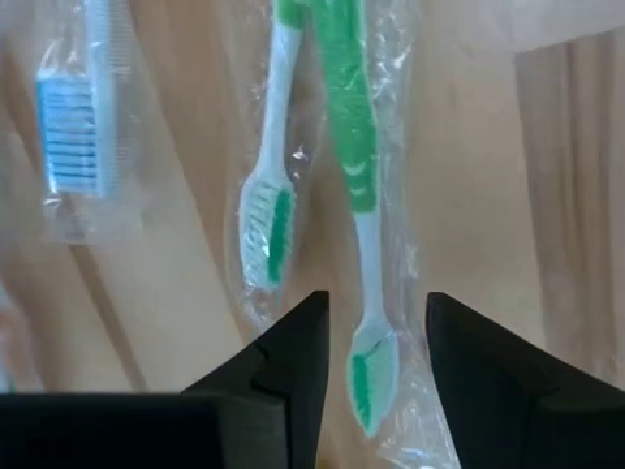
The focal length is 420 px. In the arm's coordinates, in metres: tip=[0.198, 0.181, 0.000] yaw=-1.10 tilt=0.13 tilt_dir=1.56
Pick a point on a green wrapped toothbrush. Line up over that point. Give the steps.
Green wrapped toothbrush: at (352, 196)
Spot straight below the gripper: (378, 286)
Error right in the picture ≈ -0.008 m
Error up in the picture ≈ 0.026 m
Picture right, in the arm's axes = (cos(yaw), sin(yaw)) = (cos(-1.10), sin(-1.10)) = (0.454, -0.891)
Picture up, in the arm's axes = (-sin(yaw), cos(yaw)) = (0.891, 0.454)
Move = error right × picture right + error up × picture up = -0.008 × (0.454, -0.891) + 0.026 × (0.891, 0.454) = (0.020, 0.019) m
New position = tip + move = (0.198, 0.181) + (0.020, 0.019) = (0.218, 0.200) m
Distance to move = √(0.020² + 0.019²) = 0.028 m
Lined up before the move (within 0.02 m)? 0.028 ≥ 0.02, so no
